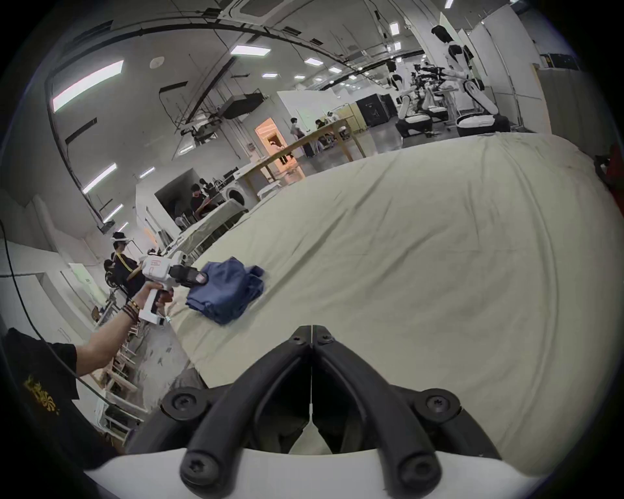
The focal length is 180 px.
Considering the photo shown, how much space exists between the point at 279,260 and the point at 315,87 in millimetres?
9015

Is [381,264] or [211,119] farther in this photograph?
[211,119]

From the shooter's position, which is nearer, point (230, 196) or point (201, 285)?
point (201, 285)

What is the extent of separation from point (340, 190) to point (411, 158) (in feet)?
1.091

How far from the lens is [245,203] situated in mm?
2819

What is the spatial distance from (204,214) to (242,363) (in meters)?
4.214

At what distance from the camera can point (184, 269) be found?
0.431m

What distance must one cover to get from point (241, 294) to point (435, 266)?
0.378m

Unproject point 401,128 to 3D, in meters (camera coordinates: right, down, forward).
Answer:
(1.667, -2.250, 2.689)

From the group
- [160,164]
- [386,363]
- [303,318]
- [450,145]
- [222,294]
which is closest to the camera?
[386,363]

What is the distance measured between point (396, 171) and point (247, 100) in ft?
23.919

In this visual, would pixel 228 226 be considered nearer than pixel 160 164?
Yes

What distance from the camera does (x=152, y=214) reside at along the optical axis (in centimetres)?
511.8

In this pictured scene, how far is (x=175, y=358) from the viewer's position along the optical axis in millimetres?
1150

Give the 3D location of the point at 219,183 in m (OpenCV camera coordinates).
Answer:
(-1.748, -1.245, 3.057)

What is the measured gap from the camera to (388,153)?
81.9 centimetres

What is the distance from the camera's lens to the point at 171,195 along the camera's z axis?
5717mm

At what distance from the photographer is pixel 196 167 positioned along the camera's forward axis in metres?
5.989

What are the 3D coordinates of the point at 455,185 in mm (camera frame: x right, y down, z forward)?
(353, -158, 346)

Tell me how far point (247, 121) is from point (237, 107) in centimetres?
132.7

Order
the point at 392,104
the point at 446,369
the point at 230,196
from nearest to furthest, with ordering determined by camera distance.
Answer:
the point at 446,369, the point at 230,196, the point at 392,104

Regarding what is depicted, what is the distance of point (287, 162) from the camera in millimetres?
7141

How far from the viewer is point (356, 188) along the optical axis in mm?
607
